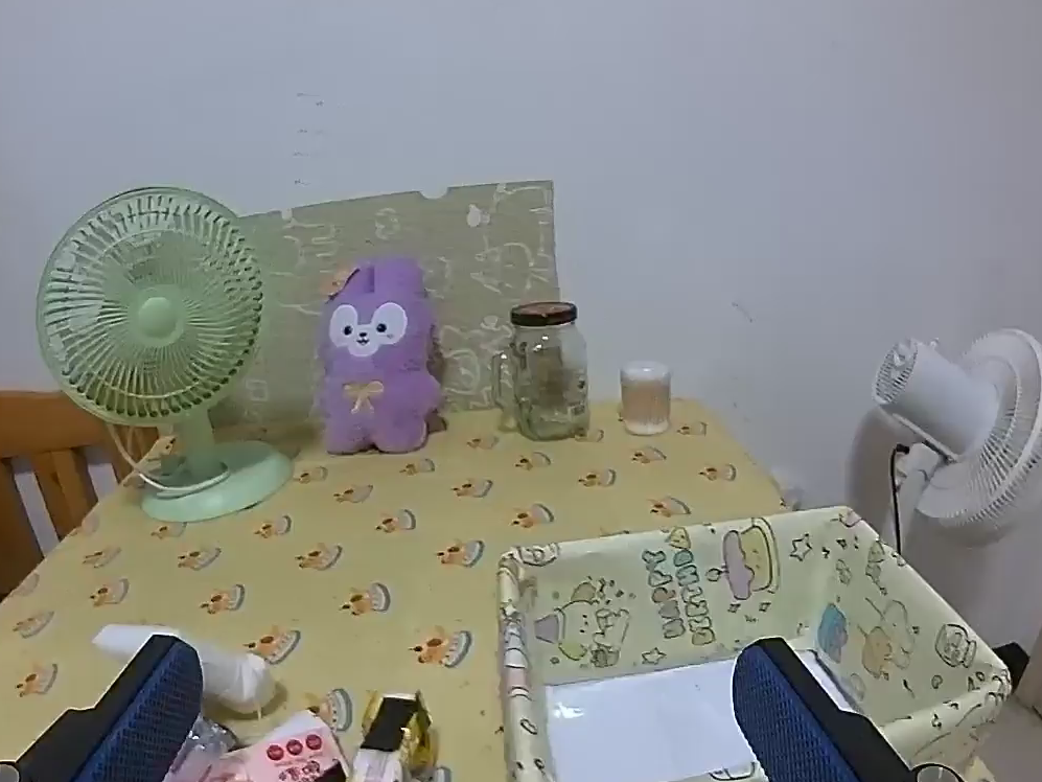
> In the real world, how wide is the purple plush toy at (x=379, y=393)?
A) 6.2 centimeters B) 12.6 centimeters
B)
> How big is the purple plush toy at (x=379, y=393) along its longest side?
A) 12.5 centimeters B) 22.6 centimeters C) 40.8 centimeters
B)
> Find the real distance, not the image one, between the green desk fan at (x=147, y=303) and the small cup at (x=647, y=384).
A) 50.6 centimeters B) 90.3 centimeters
A)
